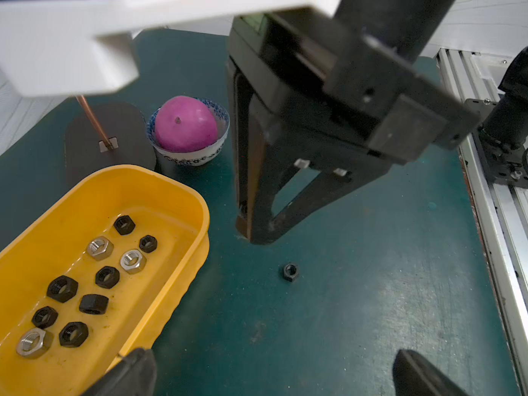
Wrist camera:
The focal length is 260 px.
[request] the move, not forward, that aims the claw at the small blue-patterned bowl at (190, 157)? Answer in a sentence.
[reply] The move is 0.11 m to the left and 0.01 m up.
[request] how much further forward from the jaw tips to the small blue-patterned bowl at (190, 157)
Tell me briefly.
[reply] About 0.27 m.
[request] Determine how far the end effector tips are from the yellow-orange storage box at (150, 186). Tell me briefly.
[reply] Around 0.27 m to the yellow-orange storage box at (150, 186).
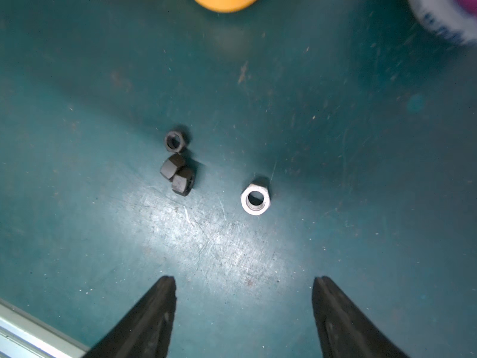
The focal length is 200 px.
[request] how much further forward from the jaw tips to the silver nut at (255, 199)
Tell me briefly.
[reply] About 0.09 m.
